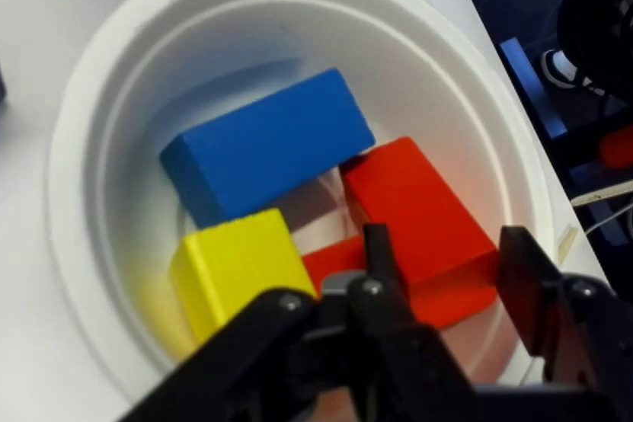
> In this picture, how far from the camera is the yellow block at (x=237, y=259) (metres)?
Approx. 0.148 metres
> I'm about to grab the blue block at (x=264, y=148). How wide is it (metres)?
Approx. 0.028 metres
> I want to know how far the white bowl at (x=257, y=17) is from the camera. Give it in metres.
Approx. 0.175 metres
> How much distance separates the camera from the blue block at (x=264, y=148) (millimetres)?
Approx. 168 millimetres
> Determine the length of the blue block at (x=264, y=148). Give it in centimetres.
Approx. 6.4 centimetres
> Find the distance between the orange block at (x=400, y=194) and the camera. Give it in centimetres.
Approx. 18.3 centimetres
